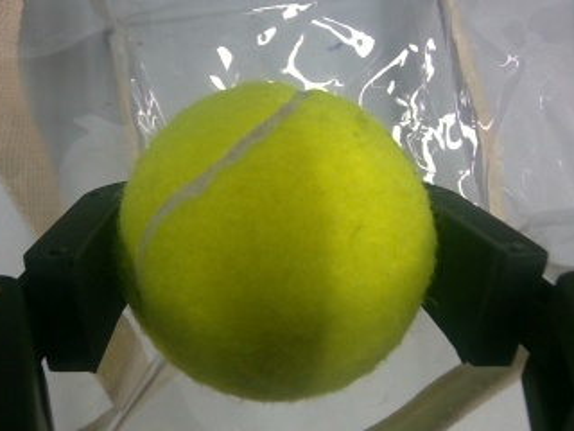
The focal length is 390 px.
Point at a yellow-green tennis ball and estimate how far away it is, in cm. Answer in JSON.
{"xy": [278, 236], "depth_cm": 6.8}
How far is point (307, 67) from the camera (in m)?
0.28
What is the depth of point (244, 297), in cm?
6.7
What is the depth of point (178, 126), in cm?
8.2
